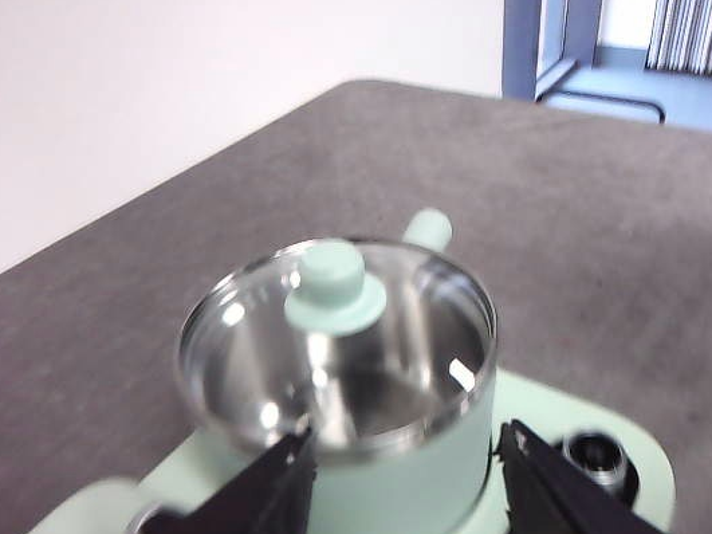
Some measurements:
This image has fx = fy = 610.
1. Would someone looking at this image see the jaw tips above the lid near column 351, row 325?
No
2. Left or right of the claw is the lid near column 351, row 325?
Left
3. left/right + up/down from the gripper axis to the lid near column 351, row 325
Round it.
Left 3 centimeters, then down 4 centimeters
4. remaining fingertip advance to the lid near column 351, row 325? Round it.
15 centimeters
